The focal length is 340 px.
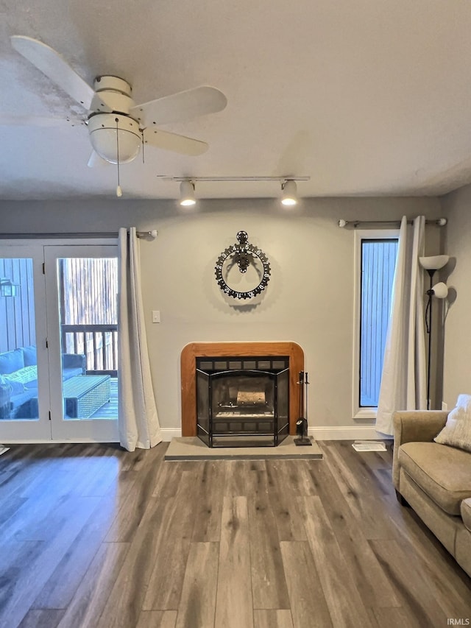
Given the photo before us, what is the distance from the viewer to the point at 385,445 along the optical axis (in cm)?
338

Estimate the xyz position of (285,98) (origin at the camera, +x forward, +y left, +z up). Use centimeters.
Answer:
(165, -24, 106)

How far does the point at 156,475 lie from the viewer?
2.84 meters

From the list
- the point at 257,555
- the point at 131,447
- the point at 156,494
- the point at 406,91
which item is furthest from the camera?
the point at 131,447

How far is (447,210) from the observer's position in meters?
3.29

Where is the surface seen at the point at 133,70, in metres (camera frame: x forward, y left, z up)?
(1.43, 0.43, 1.04)

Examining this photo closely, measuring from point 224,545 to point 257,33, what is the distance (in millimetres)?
2570

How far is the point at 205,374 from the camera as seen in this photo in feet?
10.9

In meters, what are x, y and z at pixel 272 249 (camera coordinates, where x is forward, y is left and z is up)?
(3.41, -0.38, 0.66)

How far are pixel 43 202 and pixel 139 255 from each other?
43.0 inches

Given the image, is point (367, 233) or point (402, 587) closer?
point (402, 587)

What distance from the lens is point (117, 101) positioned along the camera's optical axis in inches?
54.6

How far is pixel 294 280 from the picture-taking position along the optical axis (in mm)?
3436

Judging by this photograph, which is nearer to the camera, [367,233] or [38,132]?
[38,132]

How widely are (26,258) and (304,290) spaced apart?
9.34ft

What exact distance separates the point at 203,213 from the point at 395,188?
1.84 m

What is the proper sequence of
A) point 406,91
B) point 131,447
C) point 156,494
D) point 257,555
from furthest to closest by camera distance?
point 131,447 > point 156,494 > point 257,555 > point 406,91

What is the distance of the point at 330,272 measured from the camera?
3.44 metres

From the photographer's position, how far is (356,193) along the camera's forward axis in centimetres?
325

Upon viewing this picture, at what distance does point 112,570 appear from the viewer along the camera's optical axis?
1852mm

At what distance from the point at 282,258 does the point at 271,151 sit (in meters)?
1.30

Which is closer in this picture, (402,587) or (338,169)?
(402,587)

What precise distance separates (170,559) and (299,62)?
2.59 m
